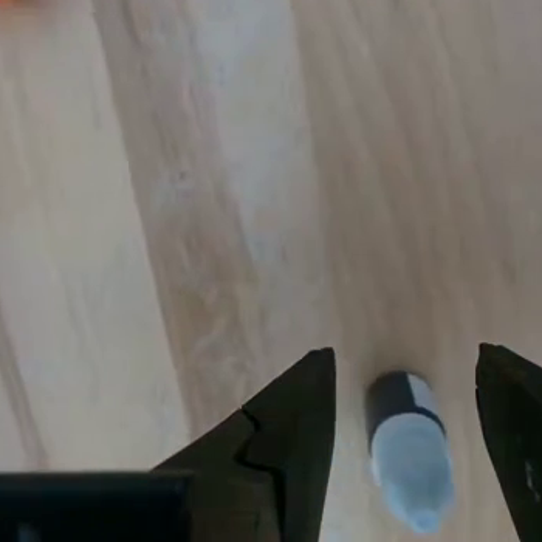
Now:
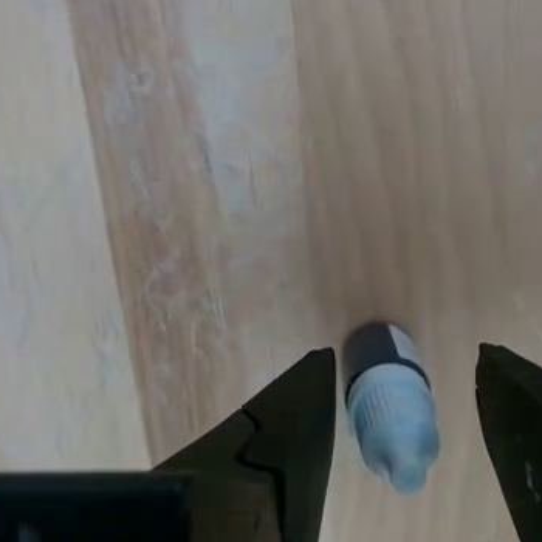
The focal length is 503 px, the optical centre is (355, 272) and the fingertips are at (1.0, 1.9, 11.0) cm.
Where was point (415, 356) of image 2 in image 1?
[432, 403]
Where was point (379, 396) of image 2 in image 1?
[398, 444]
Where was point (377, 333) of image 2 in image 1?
[397, 384]
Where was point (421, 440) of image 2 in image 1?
[437, 484]
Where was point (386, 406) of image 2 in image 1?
[404, 454]
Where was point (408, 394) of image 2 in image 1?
[424, 441]
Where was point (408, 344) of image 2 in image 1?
[425, 391]
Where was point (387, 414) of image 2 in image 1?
[405, 461]
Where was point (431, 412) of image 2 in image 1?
[445, 458]
